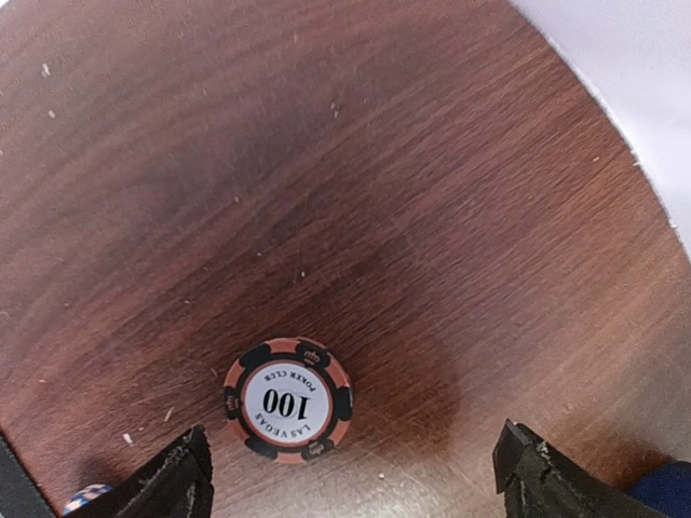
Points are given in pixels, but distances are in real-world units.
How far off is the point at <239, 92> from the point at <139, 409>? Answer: 127 millimetres.
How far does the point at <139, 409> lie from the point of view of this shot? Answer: 113 millimetres.
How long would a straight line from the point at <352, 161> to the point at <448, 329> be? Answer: 67 millimetres.
